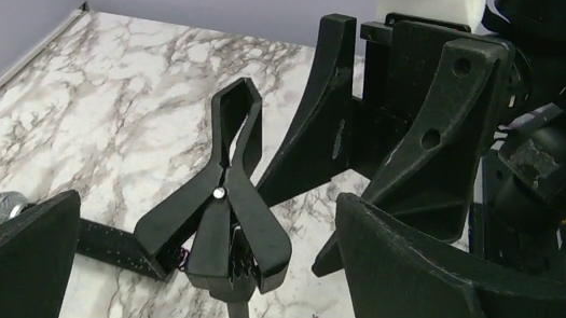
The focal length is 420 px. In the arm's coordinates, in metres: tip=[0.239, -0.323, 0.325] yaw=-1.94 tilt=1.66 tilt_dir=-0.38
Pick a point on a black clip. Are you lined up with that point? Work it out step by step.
Black clip: pixel (240, 242)
Where the gripper would land, going straight down: (207, 203)
Offset right in the picture ≈ 0.011 m
Offset up in the picture ≈ -0.017 m
Picture right, in the arm's axes = (cos(yaw), sin(yaw)) = (cos(-1.94), sin(-1.94)) = (-0.361, -0.933)
Picture up, in the arm's axes = (-sin(yaw), cos(yaw)) = (0.933, -0.361)
Move = offset right * picture right + offset up * picture up = 0.011 * (-0.361, -0.933) + (-0.017) * (0.933, -0.361) = (-0.020, -0.004) m
New position = tip + move = (0.239, -0.323) + (-0.020, -0.004) = (0.219, -0.327) m
Length of the move = sqrt((-0.020)^2 + (-0.004)^2) = 0.02040 m
Lined up (within 0.02 m)? 0.02040 >= 0.02, so no
